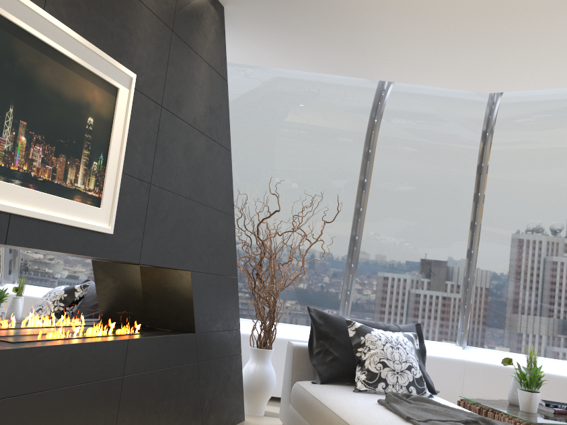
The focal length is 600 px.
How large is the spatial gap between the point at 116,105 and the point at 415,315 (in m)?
4.45

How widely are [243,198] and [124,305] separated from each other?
2.60 metres

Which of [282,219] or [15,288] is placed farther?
[282,219]

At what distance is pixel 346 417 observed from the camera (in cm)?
345

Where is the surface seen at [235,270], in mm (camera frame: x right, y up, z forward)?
(-362, -436, 4452)

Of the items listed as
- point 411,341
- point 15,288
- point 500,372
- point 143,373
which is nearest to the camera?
point 15,288

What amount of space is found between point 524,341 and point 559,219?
4.29 ft

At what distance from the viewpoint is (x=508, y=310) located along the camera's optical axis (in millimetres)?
6131

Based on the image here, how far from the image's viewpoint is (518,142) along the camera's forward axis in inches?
231

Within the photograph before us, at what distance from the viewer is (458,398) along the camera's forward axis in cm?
583

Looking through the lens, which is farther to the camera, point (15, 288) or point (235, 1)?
point (235, 1)

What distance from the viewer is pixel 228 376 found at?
4477 mm

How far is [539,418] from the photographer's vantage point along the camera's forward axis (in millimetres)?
4169

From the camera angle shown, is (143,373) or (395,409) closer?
(143,373)

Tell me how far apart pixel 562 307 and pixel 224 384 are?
3.51 meters

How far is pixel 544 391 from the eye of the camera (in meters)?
5.47

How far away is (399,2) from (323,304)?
11.7ft

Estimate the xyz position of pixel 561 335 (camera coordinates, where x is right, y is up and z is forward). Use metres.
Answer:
(2.76, -1.23, 5.89)

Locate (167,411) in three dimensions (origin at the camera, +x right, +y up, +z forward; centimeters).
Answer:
(-70, -121, 360)

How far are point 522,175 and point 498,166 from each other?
0.84 feet

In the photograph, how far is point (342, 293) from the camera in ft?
20.8

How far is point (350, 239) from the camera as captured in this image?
624 cm

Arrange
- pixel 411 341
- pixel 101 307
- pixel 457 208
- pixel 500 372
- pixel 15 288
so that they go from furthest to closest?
pixel 457 208 → pixel 500 372 → pixel 411 341 → pixel 101 307 → pixel 15 288
